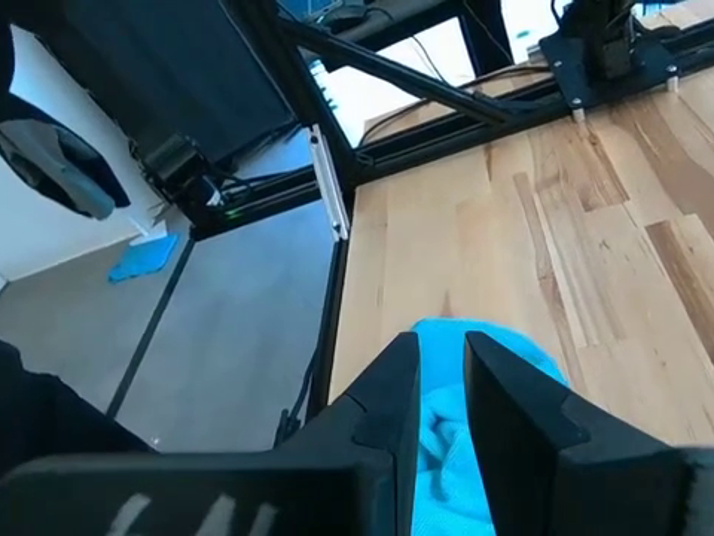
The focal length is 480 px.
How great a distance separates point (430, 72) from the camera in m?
1.028

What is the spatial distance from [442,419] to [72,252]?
3734mm

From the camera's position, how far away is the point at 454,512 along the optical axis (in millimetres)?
308

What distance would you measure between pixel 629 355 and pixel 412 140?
0.437 m

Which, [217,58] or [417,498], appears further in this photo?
[217,58]

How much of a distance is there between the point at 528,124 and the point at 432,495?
47.6cm

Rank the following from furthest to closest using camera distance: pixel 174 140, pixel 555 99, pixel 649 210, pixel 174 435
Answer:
pixel 174 435, pixel 174 140, pixel 555 99, pixel 649 210

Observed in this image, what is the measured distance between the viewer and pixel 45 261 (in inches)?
139.90

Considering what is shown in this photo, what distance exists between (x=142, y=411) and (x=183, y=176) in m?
1.582

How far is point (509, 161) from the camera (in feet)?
1.919

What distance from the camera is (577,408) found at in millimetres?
67

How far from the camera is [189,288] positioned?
249.6 cm

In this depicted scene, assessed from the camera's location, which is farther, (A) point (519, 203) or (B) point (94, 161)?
(B) point (94, 161)

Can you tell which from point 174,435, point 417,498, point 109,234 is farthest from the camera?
point 109,234

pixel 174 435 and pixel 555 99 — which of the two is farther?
pixel 174 435

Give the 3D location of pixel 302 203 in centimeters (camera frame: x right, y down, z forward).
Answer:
(-7.9, -9.7, 73.5)

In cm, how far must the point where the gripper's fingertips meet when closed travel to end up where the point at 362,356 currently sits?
37.8

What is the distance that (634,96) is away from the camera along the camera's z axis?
560 mm

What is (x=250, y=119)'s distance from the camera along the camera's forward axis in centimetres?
308.2

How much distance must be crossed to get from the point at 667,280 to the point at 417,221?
0.935 ft

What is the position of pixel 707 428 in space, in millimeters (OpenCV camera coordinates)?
(233, 106, 298)

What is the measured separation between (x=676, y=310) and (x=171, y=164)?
61.9cm

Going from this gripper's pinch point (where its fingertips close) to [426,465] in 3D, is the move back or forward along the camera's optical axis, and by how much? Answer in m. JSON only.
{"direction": "forward", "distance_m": 0.243}

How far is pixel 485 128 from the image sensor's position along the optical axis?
62.8 centimetres

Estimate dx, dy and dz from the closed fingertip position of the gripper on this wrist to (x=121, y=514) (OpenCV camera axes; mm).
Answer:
(-38, -1, -70)

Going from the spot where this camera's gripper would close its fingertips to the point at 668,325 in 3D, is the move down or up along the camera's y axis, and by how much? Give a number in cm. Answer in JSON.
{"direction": "down", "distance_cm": 2.6}

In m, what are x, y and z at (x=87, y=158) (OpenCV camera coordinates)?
(-1.431, -0.583, 2.692)
